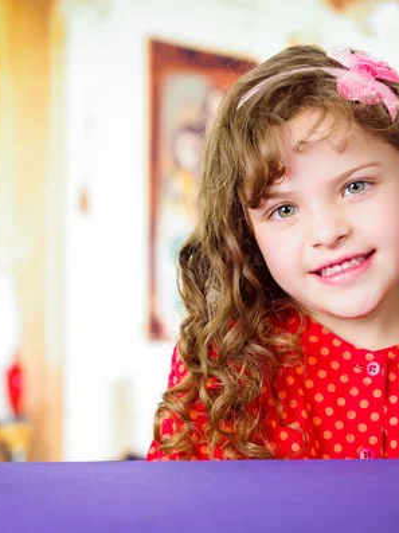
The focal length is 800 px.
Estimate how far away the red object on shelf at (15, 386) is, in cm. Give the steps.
Edge pixels: (16, 355), (19, 418)
Real span ≈ 33.8 cm
Span in pixels = √((19 − 16)² + (418 − 355)²) = 63 px
Depth = focal length × real span / span in pixels = 800 × 33.8 / 63 = 429.2 cm
